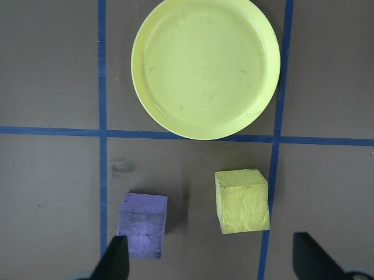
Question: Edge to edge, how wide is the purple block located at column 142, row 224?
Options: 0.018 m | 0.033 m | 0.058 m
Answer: 0.058 m

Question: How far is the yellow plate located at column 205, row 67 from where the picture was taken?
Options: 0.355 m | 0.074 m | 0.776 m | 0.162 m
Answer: 0.355 m

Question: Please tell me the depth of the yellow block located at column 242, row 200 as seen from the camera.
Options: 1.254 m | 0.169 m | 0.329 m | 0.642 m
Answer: 0.329 m

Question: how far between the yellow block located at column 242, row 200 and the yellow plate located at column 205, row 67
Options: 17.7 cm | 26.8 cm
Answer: 17.7 cm

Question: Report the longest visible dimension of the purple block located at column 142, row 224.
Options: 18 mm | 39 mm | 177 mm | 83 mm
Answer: 83 mm

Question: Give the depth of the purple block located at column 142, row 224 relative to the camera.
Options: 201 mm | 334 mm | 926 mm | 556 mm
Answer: 334 mm

